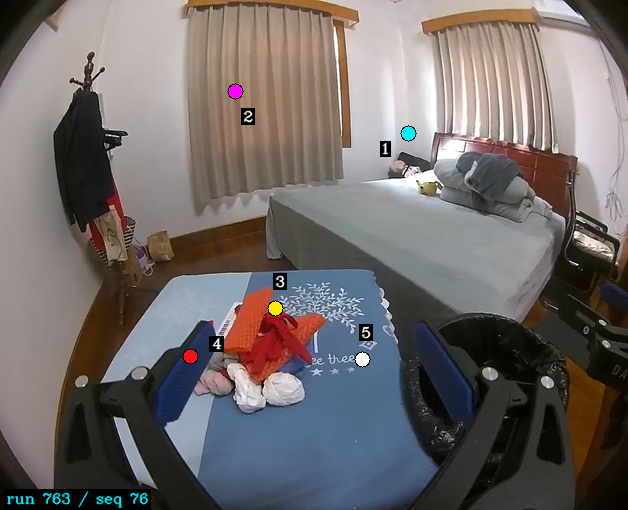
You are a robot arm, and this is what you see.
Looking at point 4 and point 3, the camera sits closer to point 4.
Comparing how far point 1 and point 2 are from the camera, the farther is point 1.
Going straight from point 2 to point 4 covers 2350 mm.
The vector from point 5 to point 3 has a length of 175 mm.
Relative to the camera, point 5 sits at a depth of 388 mm.
